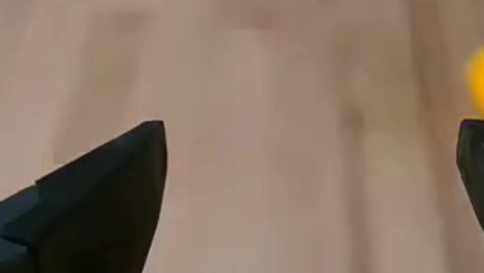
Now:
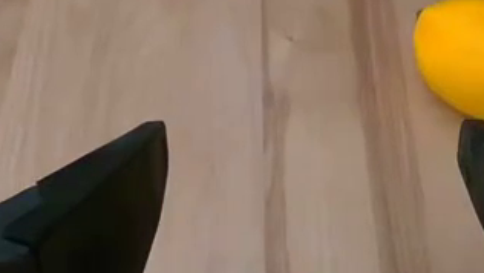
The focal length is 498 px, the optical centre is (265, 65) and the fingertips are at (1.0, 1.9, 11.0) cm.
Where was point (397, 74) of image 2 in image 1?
[452, 102]
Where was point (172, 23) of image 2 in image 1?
[265, 54]
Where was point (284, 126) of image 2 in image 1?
[361, 143]
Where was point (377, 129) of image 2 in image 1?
[438, 146]
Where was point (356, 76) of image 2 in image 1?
[419, 103]
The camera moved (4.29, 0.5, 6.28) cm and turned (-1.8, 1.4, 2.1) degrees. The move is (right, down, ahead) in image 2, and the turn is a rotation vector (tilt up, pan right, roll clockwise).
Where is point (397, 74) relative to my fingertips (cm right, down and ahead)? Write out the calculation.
In image 1: (452, 102)
Lens distortion: small
Corrected for the turn = (452, 102) rotated by (1.8, -1.4, -2.1) degrees = (439, 79)
Shift in x = 439 - 397 = 42 px
Pixels from centre = 439 - 265 = 174 px
Depth = (focal length * move right - pixels from centre * move ahead) / shift = (498 * 4.29 - 174 * 6.28) / 42 = (2136.42 - 1092.72) / 42 = 1043.7 / 42 = 24.9 cm
Right of the camera = (x - centre x) * depth / focal length = (397 - 265) * 24.9 / 498 = 6.6 cm
Down from the camera = (y - centre y) * depth / focal length = (74 - 65) * 24.9 / 498 = 0.5 cm
From the fingertips = (right, down, depth) - fingertips = (6.6, 0.5, 24.9) - (1.0, 1.9, 11.0) = (5.6, -1.4, 13.9) cm
Between the fingers? no
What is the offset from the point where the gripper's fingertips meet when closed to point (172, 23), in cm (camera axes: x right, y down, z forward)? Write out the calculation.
In image 1: (265, 54)
Lens distortion: small
Corrected for the turn = (265, 54) rotated by (1.8, -1.4, -2.1) degrees = (252, 39)
Shift in x = 252 - 172 = 80 px
Pixels from centre = 252 - 265 = -13 px
Depth = (focal length * move right - pixels from centre * move ahead) / shift = (498 * 4.29 - (-13) * 6.28) / 80 = (2136.42 - (-81.64)) / 80 = 2218.06 / 80 = 27.7 cm
Right of the camera = (x - centre x) * depth / focal length = (172 - 265) * 27.7 / 498 = -5.2 cm
Down from the camera = (y - centre y) * depth / focal length = (23 - 65) * 27.7 / 498 = -2.3 cm
From the fingertips = (right, down, depth) - fingertips = (-5.2, -2.3, 27.7) - (1.0, 1.9, 11.0) = (-6.2, -4.2, 16.7) cm
Between the fingers? no
